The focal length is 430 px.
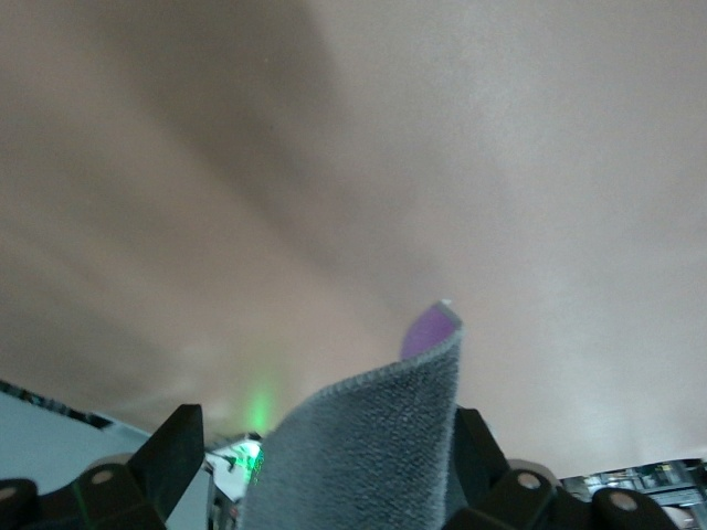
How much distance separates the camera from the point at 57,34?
33.2 centimetres

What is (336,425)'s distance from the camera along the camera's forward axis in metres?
0.15

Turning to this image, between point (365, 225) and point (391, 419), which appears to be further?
point (365, 225)

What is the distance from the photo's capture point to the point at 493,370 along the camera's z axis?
2.441 ft

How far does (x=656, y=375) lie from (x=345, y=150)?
74.2cm

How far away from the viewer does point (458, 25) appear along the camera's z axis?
0.34 metres

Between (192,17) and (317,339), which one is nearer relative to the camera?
(192,17)

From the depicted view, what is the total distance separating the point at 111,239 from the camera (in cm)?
48.9

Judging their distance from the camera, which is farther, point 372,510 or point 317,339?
point 317,339

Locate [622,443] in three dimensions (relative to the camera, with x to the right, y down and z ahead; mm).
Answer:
(647, 423, 1034)

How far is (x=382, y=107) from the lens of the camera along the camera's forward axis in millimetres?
386

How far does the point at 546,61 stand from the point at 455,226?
19.1 cm

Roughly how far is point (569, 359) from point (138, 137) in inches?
28.11

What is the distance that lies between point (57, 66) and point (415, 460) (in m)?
0.41

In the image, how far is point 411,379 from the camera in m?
0.15

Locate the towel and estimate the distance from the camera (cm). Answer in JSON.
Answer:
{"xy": [376, 442], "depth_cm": 14.2}

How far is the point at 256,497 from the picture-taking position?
15.3cm

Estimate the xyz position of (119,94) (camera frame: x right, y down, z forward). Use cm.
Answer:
(-20.6, -15.2, 36.8)
